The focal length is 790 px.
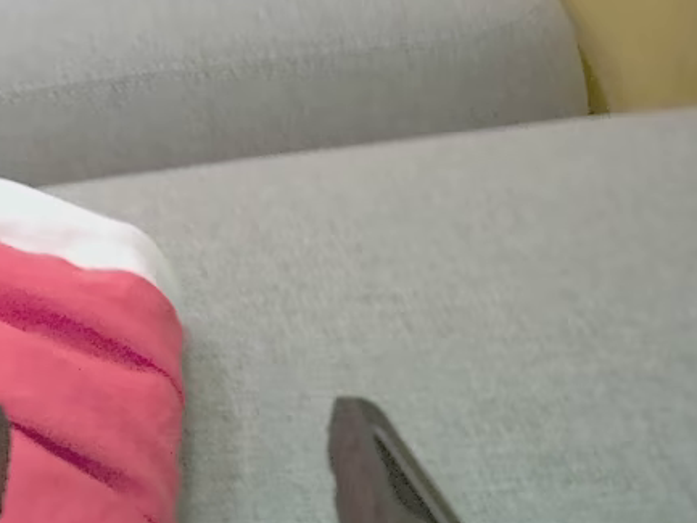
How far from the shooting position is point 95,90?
0.44 meters

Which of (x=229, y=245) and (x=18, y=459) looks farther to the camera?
(x=229, y=245)

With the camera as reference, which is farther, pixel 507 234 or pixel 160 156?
pixel 160 156

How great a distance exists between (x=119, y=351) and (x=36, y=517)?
0.04m

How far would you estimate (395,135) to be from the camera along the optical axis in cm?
47.1

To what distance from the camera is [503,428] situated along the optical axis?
18.3 cm

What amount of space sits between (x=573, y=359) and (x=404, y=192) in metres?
0.09

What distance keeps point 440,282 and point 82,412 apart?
0.12 meters

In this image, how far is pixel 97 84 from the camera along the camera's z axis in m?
0.44

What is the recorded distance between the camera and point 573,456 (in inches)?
7.03

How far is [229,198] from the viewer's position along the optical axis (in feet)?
0.90

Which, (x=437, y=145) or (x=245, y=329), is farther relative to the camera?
(x=437, y=145)

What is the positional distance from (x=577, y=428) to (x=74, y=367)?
110 mm

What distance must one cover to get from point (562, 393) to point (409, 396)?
3.4cm

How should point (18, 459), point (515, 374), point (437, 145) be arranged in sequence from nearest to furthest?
point (18, 459), point (515, 374), point (437, 145)

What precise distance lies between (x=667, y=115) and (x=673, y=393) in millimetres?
181

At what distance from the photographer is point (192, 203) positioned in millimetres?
269

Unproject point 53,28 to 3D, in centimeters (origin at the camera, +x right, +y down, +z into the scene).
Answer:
(-16.9, -13.7, 45.4)

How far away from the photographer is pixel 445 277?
231mm

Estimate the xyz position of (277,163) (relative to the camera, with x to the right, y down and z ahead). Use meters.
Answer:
(-0.027, -0.036, 0.304)

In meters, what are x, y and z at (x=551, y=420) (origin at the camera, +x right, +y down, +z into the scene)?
(0.044, 0.036, 0.187)

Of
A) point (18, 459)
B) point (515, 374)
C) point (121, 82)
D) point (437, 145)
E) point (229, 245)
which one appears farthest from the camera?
point (121, 82)

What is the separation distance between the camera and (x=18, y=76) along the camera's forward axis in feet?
1.44
